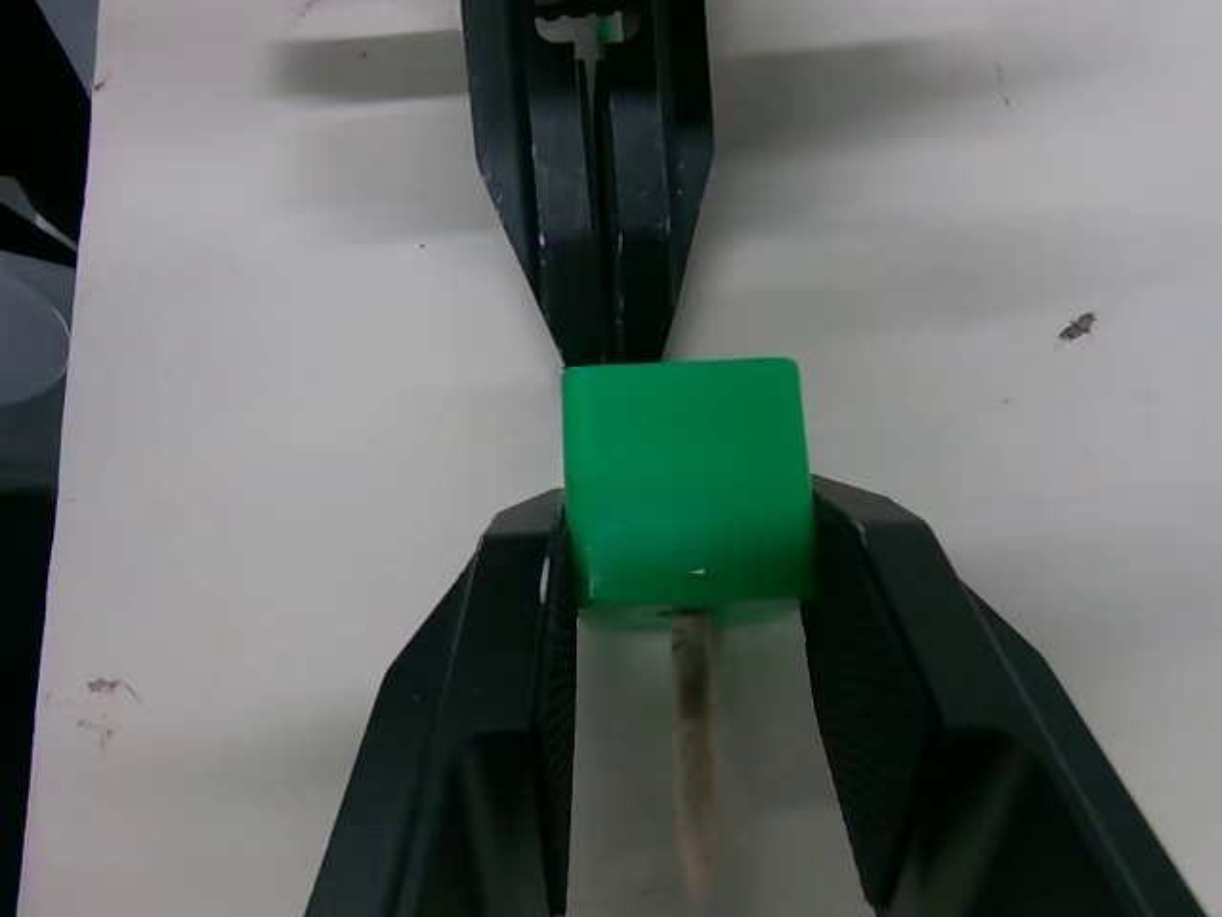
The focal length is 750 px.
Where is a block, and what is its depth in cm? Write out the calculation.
Location: (686, 490)
Endpoints: (681, 361), (694, 607)
Size in pixels = √((694 − 681)² + (607 − 361)²) = 246 px
Real size ≈ 2.7 cm
Distance from the camera = focal length × real size ÷ size in pixels = 750 × 2.7 ÷ 246 = 8.2 cm
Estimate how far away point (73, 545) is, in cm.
11.0
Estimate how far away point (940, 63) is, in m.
0.134
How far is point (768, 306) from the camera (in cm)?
11.5
